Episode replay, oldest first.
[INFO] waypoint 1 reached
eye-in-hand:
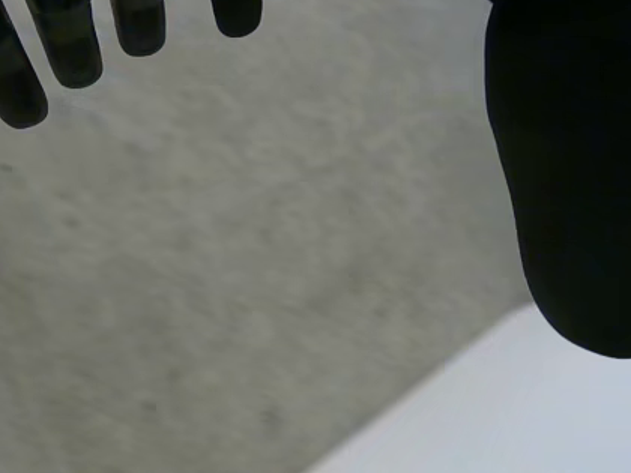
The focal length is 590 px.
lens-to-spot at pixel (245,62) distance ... 0.730 m
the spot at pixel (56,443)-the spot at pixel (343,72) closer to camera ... the spot at pixel (56,443)
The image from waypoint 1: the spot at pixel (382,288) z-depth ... 0.763 m
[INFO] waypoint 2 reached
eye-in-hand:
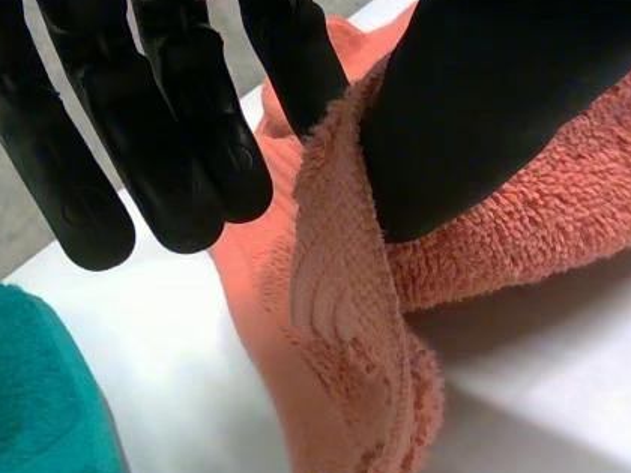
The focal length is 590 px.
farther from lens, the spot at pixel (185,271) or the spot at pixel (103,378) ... the spot at pixel (185,271)
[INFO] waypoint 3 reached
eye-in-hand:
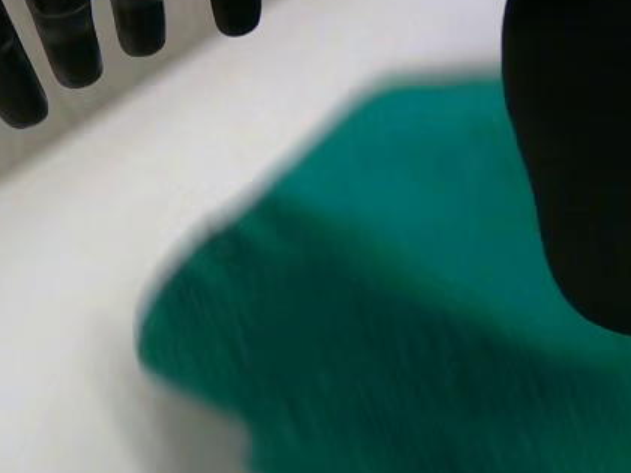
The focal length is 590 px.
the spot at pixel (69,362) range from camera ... 0.279 m
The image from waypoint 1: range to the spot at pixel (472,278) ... 0.856 m
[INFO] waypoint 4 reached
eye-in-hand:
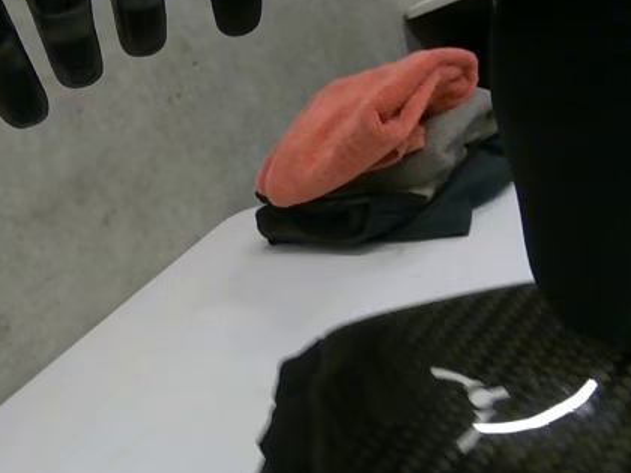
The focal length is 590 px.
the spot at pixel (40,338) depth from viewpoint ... 0.665 m
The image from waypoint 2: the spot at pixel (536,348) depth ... 0.154 m
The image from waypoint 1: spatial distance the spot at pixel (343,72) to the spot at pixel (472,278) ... 0.338 m
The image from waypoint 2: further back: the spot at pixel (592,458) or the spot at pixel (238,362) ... the spot at pixel (238,362)
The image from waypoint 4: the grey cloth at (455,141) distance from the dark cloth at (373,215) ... 0.109 m
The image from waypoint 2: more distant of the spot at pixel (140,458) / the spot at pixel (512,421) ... the spot at pixel (140,458)
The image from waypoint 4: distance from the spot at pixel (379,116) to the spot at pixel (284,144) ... 0.147 m
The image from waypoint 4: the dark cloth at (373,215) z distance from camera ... 0.594 m
